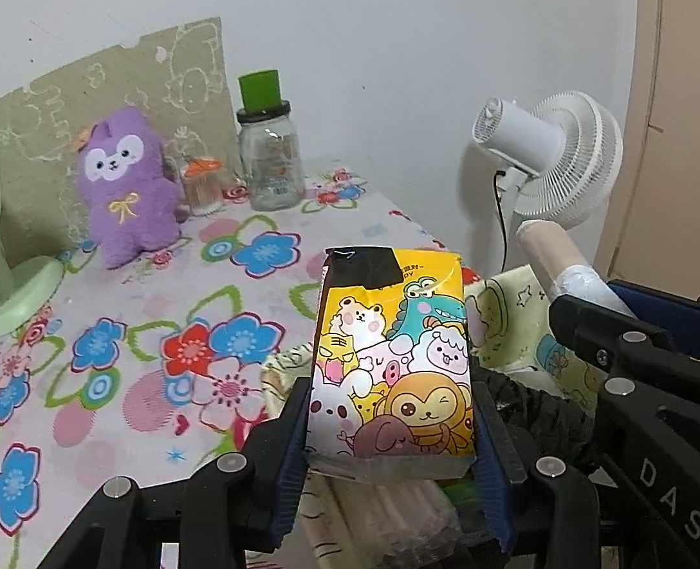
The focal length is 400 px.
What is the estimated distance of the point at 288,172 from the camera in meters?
0.510

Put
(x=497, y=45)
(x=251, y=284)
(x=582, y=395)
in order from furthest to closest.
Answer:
1. (x=497, y=45)
2. (x=251, y=284)
3. (x=582, y=395)

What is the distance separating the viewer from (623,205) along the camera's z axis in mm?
998

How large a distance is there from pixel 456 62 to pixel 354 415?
2.479 ft

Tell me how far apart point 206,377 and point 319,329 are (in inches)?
9.10

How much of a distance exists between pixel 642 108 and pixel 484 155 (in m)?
0.552

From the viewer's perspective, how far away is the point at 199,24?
0.469 meters

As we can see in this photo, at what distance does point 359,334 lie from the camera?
11.8cm

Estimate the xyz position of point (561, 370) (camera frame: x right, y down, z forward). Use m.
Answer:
(0.142, 0.059, 0.237)

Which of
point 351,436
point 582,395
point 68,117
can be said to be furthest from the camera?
point 68,117

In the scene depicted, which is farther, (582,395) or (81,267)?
(81,267)

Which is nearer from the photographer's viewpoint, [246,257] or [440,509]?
[440,509]

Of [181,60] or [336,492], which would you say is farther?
[181,60]

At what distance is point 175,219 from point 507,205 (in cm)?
58.2

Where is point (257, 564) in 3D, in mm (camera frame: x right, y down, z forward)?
(-60, 166, 190)

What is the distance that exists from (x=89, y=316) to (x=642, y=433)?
50.1 centimetres

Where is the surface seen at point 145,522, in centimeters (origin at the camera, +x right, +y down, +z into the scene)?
(-4.5, 5.0, 6.6)

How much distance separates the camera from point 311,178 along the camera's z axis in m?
0.612

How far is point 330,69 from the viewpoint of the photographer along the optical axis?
592 mm

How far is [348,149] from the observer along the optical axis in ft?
2.254

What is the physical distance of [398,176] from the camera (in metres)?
0.761

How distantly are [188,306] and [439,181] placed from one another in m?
0.600

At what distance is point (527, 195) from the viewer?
2.250ft
